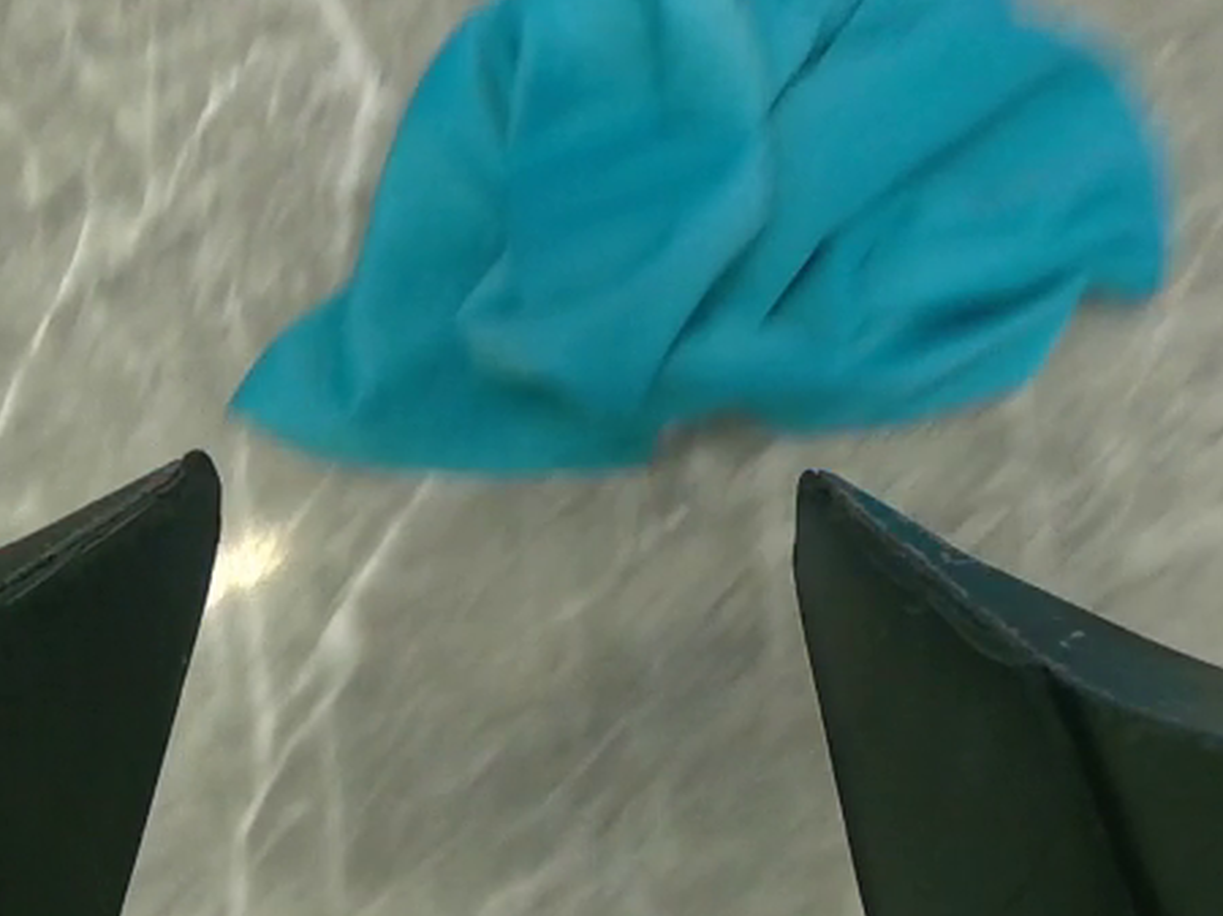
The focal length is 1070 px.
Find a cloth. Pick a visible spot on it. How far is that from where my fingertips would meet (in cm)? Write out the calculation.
Where the fingertips would meet: at (502, 492), depth ≈ 14.9 cm
Cloth: at (707, 175), depth ≈ 30.7 cm
Ahead = object depth − fingertip depth = 30.7 − 14.9 = 15.8 cm
Right of the fingertips ≈ 5.3 cm
Down from the fingertips ≈ -7.3 cm
Straight-line distance = √(ahead² + right² + down²) = √(15.8² + 5.3² + (-7.3)²) = 18.2 cm
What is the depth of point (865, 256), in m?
0.344
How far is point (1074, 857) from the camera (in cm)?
7.1
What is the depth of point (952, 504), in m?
0.395
